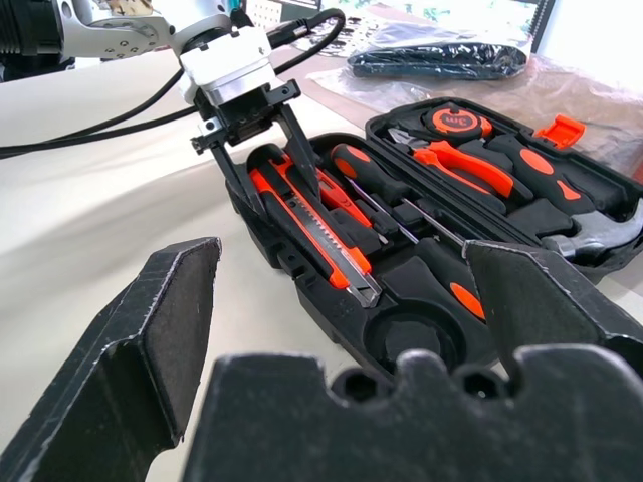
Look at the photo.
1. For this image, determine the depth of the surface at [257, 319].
27.3cm
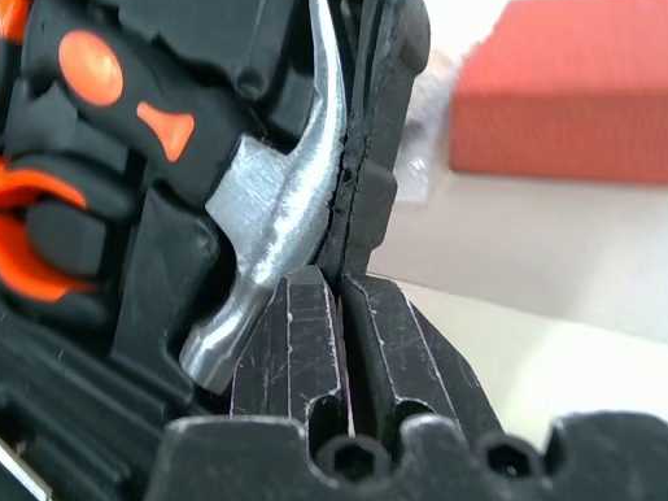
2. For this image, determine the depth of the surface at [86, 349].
12.1cm
